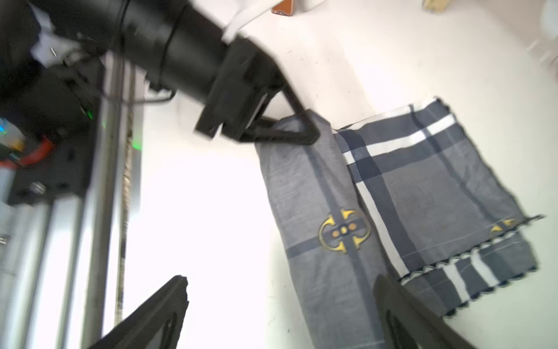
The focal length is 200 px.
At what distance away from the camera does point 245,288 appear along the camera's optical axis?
0.19 m

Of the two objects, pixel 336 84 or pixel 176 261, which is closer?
pixel 176 261

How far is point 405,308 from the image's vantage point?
0.07 m

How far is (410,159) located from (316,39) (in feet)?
0.79

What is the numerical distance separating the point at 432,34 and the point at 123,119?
1.776 feet

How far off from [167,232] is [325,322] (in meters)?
0.17

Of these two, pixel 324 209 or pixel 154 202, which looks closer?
pixel 324 209

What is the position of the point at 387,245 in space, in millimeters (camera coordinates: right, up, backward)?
(120, -74, -216)

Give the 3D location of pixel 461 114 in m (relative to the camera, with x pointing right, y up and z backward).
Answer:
(0.280, 0.083, -0.298)

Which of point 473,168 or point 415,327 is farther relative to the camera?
point 473,168

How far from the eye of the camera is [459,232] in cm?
22.8

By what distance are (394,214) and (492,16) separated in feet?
1.65

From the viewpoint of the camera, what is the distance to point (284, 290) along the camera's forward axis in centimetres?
19.4

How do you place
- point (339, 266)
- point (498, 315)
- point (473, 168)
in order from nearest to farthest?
point (339, 266), point (498, 315), point (473, 168)

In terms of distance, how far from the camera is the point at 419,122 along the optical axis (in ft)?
0.94

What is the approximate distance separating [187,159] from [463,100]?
42.3cm

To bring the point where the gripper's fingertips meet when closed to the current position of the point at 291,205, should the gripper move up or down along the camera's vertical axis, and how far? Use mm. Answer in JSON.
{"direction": "up", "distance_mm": 23}

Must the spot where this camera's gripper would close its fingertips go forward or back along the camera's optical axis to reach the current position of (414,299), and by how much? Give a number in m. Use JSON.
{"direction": "back", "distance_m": 0.021}

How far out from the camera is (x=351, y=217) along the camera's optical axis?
0.17 metres

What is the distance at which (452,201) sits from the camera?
0.24 meters

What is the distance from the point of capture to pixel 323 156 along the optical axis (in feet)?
0.62

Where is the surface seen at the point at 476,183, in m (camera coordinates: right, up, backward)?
(0.258, -0.012, -0.254)

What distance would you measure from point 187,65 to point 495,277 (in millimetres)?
353

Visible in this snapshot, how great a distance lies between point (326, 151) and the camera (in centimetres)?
19.2

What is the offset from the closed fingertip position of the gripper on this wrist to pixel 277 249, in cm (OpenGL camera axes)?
(-0.1, -2.5, -11.3)

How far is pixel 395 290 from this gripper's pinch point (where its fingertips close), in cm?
5.0

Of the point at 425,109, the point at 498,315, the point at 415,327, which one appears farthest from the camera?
the point at 425,109
